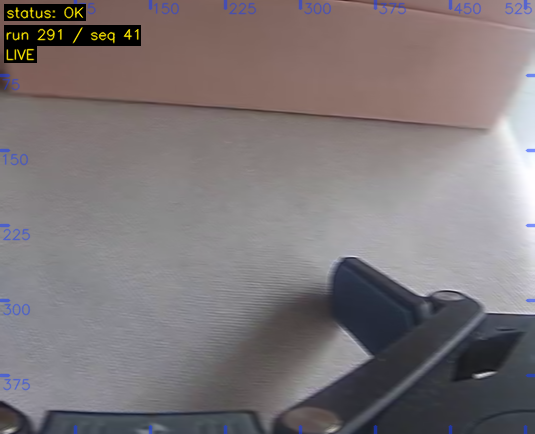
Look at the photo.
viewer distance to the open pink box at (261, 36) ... 0.170 m.
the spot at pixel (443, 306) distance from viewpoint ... 0.097 m.
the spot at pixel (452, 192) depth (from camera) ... 0.193 m.
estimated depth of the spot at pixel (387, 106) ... 0.200 m.
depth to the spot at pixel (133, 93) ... 0.187 m.
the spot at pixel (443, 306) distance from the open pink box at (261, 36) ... 0.111 m.
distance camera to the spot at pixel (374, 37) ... 0.174 m.
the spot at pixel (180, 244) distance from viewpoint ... 0.162 m.
